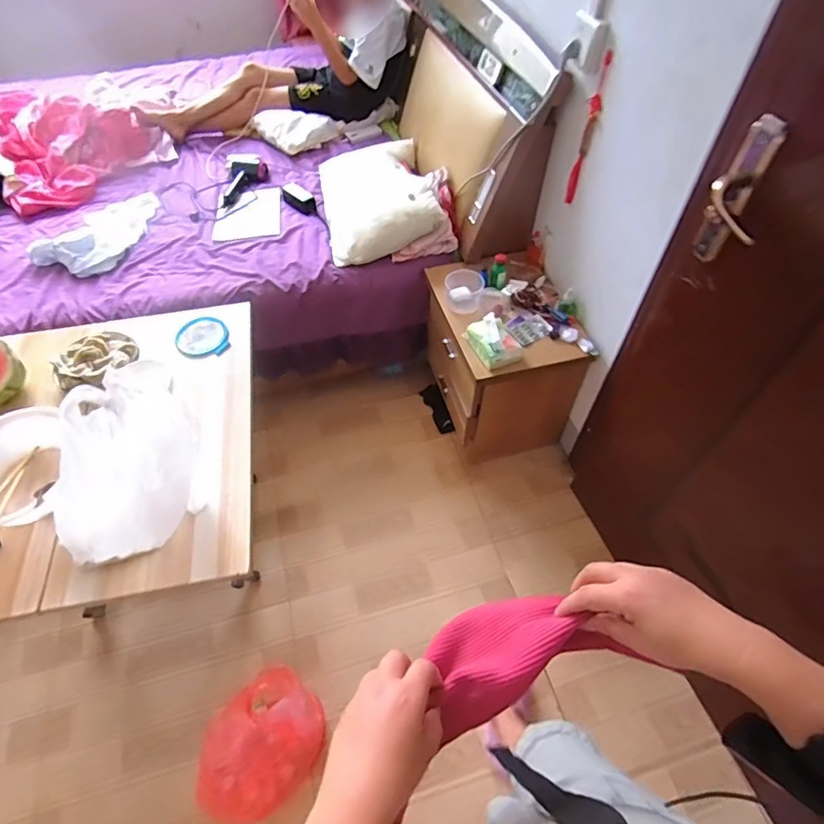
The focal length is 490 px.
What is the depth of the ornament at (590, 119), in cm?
113.3
